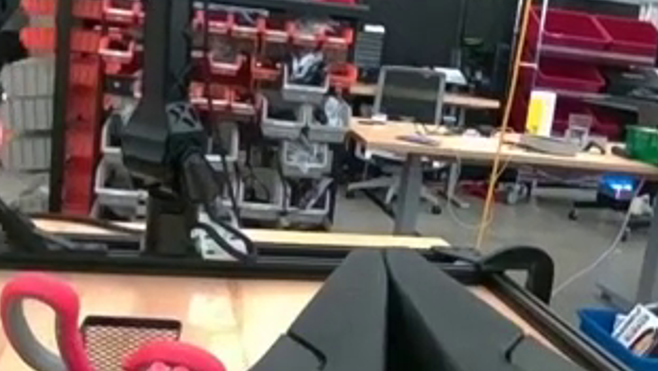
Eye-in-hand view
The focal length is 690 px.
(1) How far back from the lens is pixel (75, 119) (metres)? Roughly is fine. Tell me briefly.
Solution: Pixel (75, 119) sits about 2.4 metres away.
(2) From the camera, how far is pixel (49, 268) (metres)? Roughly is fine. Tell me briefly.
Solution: 0.7 metres or so.
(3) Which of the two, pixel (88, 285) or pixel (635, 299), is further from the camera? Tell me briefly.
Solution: It would be pixel (635, 299).
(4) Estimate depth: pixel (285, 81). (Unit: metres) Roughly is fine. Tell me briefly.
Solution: It's about 2.3 metres away.
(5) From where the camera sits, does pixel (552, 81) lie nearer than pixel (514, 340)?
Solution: no
